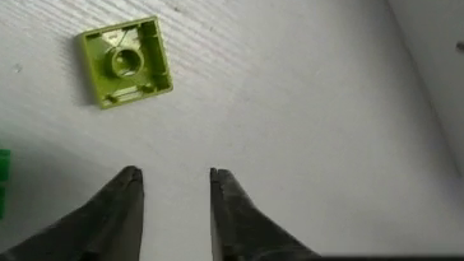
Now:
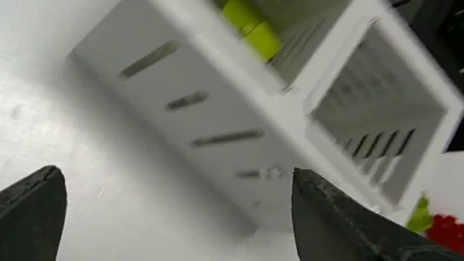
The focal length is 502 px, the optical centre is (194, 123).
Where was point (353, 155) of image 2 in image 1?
out of view
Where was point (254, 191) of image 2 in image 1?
out of view
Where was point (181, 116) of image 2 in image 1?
out of view
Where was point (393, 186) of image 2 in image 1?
out of view
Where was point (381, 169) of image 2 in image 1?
out of view
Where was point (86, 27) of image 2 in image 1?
out of view
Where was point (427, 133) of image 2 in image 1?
out of view
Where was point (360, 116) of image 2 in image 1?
out of view
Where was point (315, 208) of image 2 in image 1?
on the gripper
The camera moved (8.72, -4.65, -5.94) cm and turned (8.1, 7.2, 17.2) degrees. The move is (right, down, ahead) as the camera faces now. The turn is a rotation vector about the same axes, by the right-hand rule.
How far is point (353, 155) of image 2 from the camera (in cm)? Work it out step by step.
Match in image 1: out of view, so can't triangulate
Estimated depth: about 33.4 cm
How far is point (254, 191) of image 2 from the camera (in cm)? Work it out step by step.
Match in image 1: out of view, so can't triangulate
Estimated depth: about 32.1 cm
